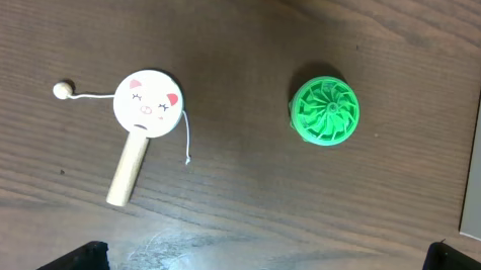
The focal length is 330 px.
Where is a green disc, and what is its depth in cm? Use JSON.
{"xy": [325, 111], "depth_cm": 24.1}
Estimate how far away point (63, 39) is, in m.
0.244
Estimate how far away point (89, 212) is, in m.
0.247
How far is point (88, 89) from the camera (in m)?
0.246
